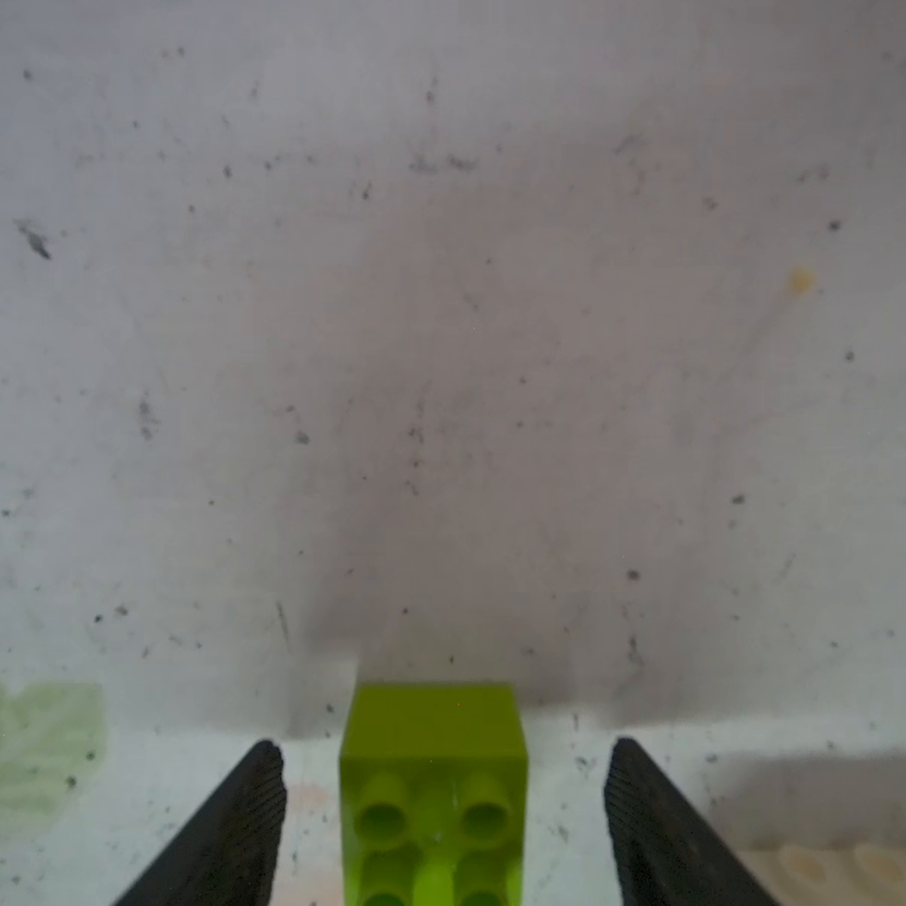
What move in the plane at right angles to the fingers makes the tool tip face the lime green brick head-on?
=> Jog 0.002 m left and 0.014 m up.
